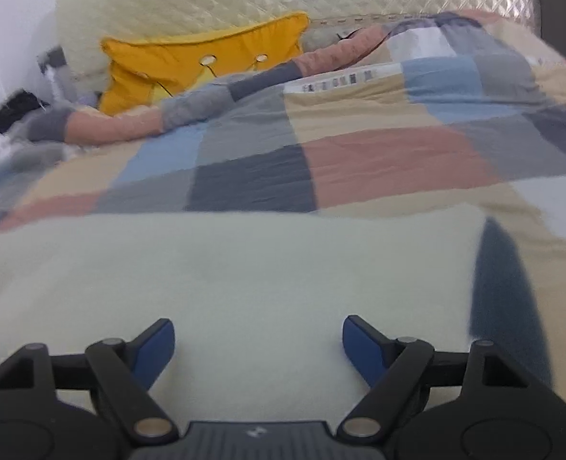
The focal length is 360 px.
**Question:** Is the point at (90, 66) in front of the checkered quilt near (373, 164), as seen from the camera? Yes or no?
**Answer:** no

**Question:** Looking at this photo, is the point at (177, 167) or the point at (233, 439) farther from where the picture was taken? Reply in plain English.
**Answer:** Seen from the camera, of the point at (177, 167) and the point at (233, 439) the further one is the point at (177, 167).

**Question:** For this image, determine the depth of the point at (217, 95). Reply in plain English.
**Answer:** The camera is separated from the point at (217, 95) by 29.1 inches.

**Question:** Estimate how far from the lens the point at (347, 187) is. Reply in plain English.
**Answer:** From where the picture was taken, the point at (347, 187) is about 16.3 inches away.

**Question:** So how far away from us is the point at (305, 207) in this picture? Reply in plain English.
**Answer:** The distance from the camera to the point at (305, 207) is 15.5 inches.

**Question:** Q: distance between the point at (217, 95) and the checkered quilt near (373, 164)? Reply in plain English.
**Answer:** In the real scene, the point at (217, 95) and the checkered quilt near (373, 164) are separated by 17.6 inches, point to point.

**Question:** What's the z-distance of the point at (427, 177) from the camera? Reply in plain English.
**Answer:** The depth of the point at (427, 177) is 15.8 inches.

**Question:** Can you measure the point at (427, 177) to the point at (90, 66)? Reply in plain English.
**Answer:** A string stretched from the point at (427, 177) to the point at (90, 66) would measure 49.1 inches.

